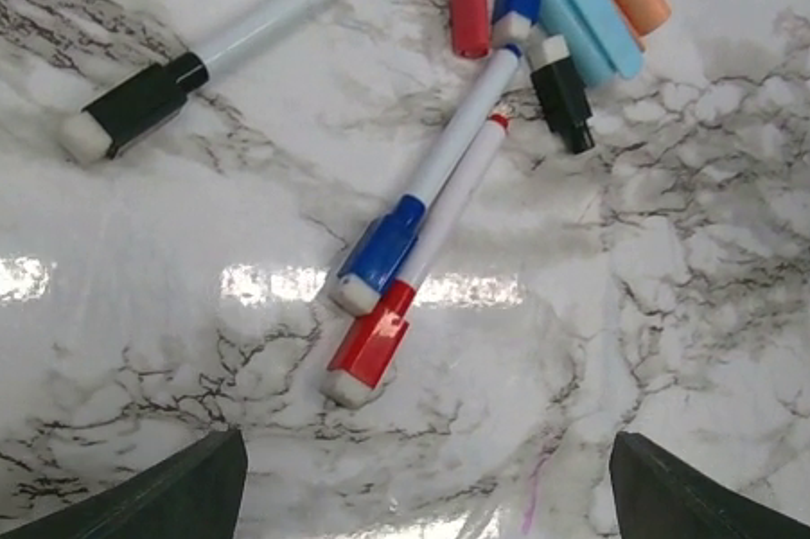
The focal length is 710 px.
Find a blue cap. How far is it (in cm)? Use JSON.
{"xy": [387, 243], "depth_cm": 21.1}
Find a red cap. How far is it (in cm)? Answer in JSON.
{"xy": [367, 351], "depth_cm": 20.7}
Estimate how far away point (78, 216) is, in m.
0.178
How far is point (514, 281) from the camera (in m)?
0.251
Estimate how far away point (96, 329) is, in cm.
18.0
